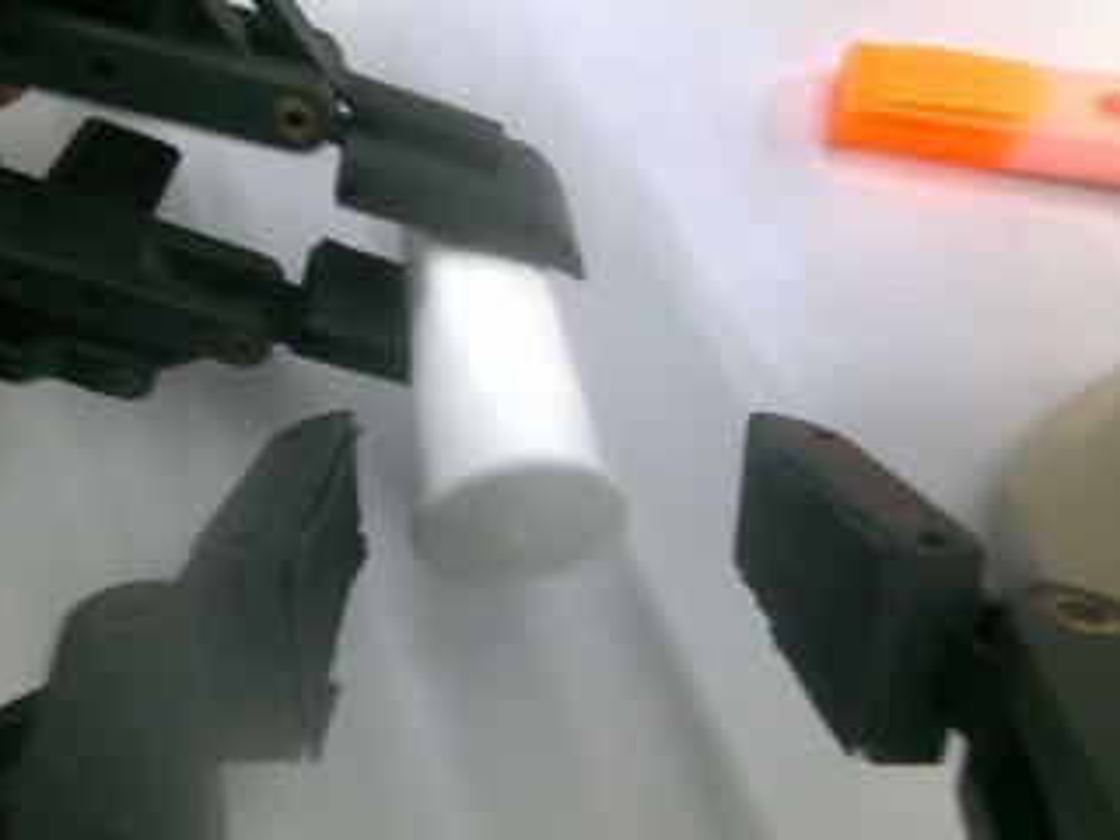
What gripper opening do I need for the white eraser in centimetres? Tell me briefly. Looks like 2.3 cm.
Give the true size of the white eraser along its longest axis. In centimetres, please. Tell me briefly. Estimated 4.7 cm.
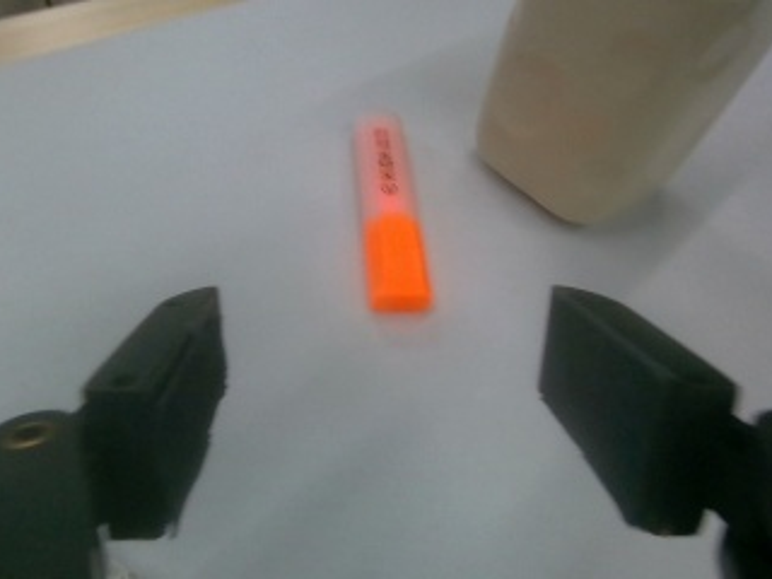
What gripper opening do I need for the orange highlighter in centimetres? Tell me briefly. Looks like 2.3 cm.
